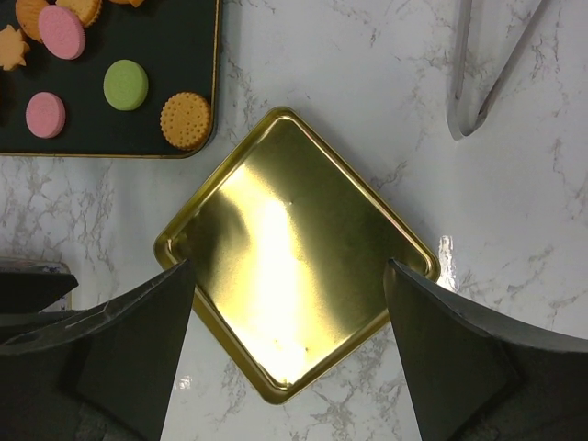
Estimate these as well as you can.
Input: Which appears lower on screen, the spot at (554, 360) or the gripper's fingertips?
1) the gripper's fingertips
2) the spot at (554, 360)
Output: 2
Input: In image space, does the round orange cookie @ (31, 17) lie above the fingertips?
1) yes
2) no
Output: 1
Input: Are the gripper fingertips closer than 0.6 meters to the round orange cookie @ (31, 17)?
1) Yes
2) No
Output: 1
